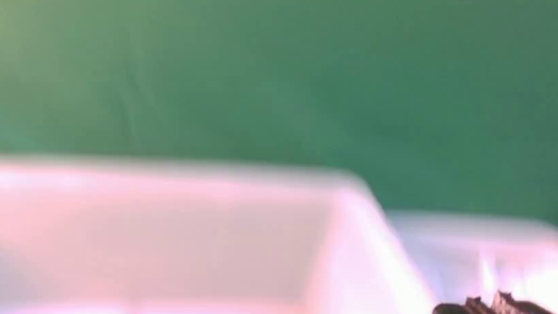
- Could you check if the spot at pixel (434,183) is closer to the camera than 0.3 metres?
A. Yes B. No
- B
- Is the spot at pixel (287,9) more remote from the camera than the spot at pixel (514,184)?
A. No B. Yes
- A
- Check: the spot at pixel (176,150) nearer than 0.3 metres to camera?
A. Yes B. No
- B
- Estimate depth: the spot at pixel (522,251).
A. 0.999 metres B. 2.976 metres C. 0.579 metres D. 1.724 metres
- C
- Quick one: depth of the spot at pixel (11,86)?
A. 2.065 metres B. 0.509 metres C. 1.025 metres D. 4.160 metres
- B
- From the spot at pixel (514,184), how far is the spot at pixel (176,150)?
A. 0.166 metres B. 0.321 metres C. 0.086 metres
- B
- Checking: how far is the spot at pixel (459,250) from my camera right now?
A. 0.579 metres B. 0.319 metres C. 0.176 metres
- A
